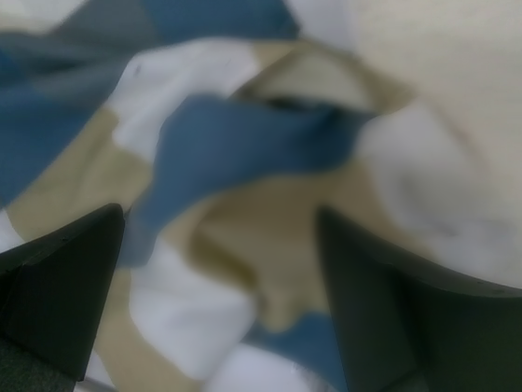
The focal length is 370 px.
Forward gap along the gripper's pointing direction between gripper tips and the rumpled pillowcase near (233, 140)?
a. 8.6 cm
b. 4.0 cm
a
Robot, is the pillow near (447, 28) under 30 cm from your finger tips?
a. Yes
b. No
a
